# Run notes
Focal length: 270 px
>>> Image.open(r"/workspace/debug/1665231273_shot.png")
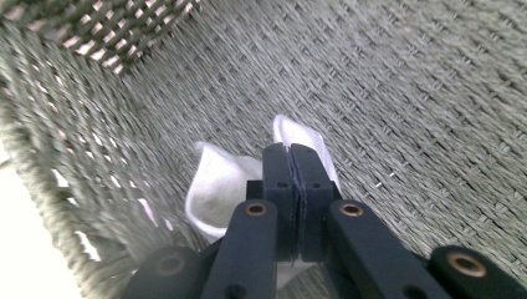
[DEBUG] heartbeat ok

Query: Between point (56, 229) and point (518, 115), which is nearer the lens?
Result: point (56, 229)
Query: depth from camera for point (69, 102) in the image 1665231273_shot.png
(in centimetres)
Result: 13
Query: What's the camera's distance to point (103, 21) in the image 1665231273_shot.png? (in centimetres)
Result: 17
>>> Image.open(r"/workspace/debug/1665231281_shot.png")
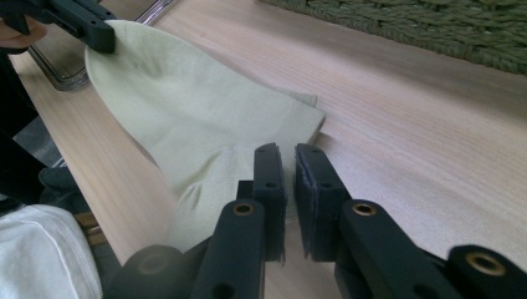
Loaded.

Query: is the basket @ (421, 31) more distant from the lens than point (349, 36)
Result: No
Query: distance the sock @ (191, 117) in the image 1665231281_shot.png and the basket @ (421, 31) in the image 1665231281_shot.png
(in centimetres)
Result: 13
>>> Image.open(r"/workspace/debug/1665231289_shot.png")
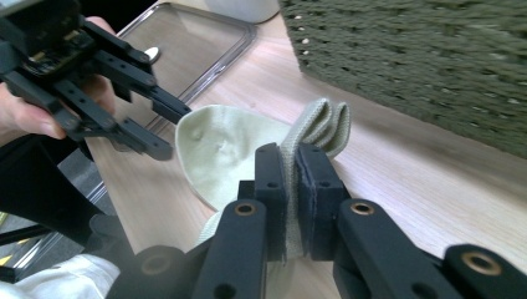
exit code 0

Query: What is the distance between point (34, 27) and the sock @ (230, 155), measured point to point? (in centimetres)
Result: 14
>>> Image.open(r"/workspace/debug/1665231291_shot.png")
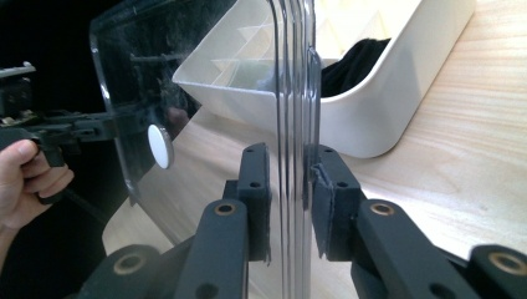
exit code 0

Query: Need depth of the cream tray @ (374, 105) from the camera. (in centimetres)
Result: 16
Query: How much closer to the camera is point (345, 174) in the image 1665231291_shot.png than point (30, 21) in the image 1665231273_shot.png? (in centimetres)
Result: 6
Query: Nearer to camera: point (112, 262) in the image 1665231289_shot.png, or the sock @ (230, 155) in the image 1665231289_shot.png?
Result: sock @ (230, 155) in the image 1665231289_shot.png
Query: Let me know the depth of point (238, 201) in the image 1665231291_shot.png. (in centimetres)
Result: 7
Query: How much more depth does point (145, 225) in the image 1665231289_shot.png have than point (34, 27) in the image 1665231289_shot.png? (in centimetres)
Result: 5
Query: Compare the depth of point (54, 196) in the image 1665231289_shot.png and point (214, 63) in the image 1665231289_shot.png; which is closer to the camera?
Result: point (214, 63) in the image 1665231289_shot.png
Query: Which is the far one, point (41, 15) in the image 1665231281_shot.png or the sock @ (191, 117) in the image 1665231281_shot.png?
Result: point (41, 15) in the image 1665231281_shot.png
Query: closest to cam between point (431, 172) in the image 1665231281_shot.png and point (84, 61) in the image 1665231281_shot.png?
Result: point (431, 172) in the image 1665231281_shot.png
